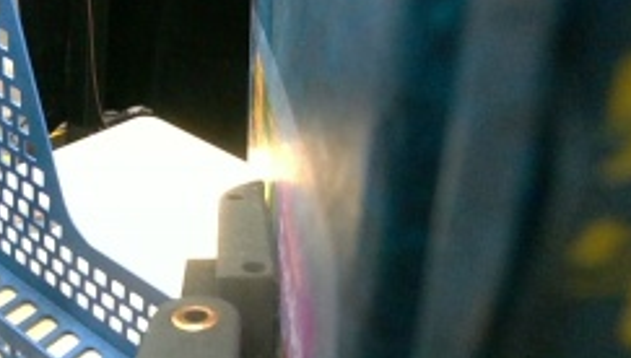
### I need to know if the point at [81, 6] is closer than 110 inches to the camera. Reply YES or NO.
YES

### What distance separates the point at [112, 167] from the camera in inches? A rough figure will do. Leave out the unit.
24

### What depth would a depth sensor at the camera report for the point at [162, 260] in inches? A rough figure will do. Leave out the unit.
20

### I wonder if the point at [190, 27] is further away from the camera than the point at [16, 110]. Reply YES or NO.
YES

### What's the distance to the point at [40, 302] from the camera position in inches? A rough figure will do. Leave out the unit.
16

